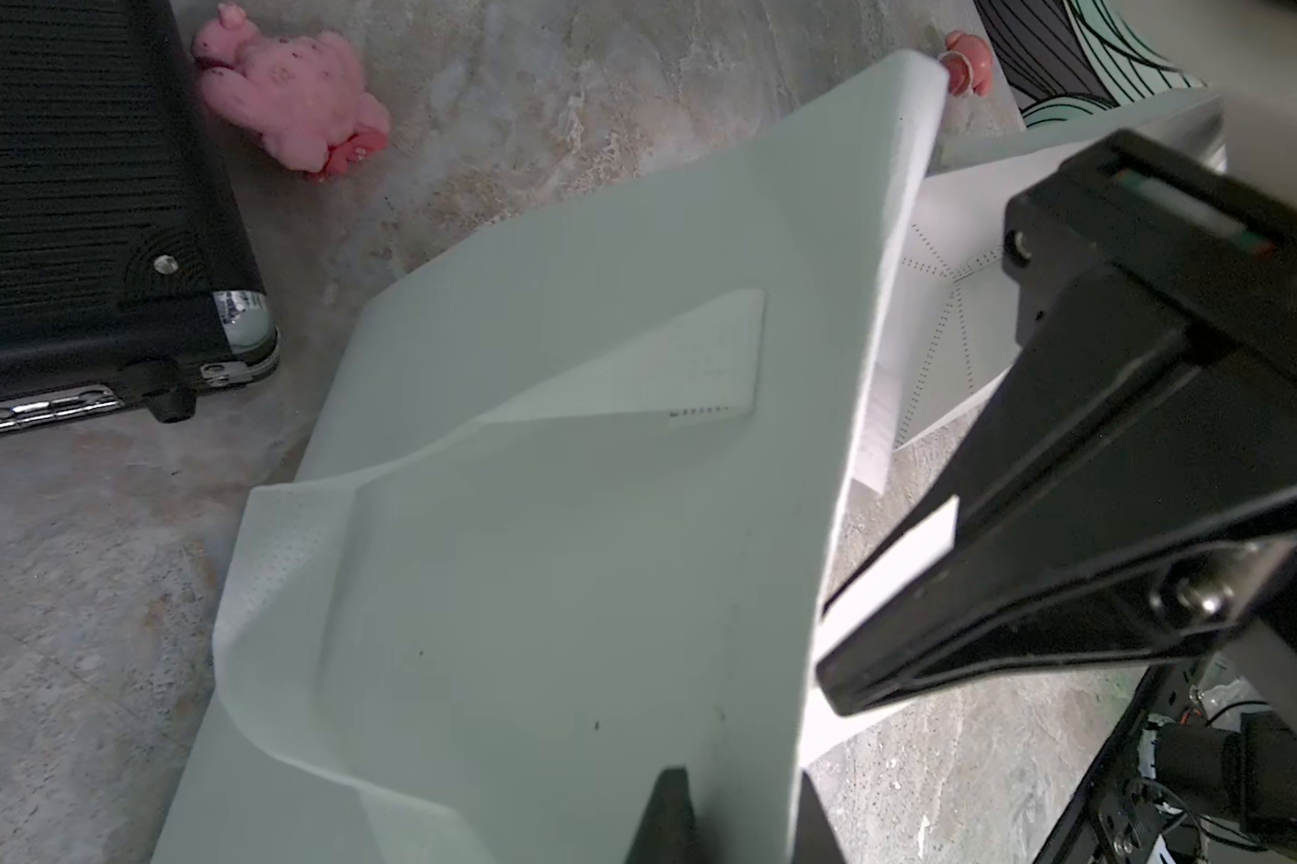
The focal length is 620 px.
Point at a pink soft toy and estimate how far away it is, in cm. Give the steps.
Position in the image: (291, 92)
Edges: (255, 135), (336, 33)
Apparent size = sqrt((336 - 255)^2 + (135 - 33)^2) = 130 px
Actual size: about 5.7 cm
Distance from the camera = focal length * actual size / apparent size = 620 * 5.7 / 130 = 27.2 cm
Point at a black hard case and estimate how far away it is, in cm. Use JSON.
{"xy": [34, 165], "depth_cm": 19.3}
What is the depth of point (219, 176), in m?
0.22
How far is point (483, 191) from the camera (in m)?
0.32
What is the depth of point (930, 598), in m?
0.11
